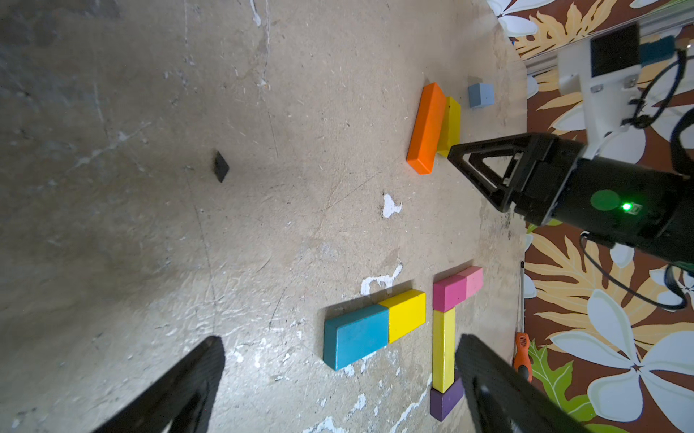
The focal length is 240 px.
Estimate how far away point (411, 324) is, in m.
0.233
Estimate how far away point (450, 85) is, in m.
0.317
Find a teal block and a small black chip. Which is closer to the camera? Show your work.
Teal block: pixel (356, 335), depth ≈ 18.3 cm
Small black chip: pixel (221, 166), depth ≈ 13.1 cm
Comparison: 13.1 < 18.3
Answer: small black chip
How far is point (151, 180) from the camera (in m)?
0.112
